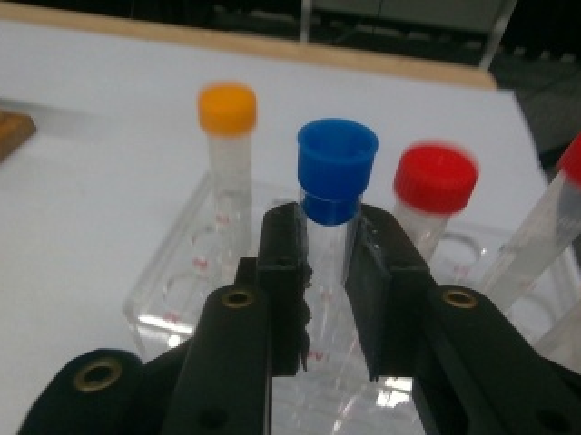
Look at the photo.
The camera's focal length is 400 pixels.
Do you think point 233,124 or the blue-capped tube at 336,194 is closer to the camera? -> blue-capped tube at 336,194
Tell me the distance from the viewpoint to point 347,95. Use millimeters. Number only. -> 384
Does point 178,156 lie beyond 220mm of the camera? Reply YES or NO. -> YES
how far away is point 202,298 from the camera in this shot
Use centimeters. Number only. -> 13.9
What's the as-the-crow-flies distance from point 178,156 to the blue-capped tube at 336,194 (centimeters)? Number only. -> 25.6
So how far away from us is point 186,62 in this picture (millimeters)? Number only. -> 415
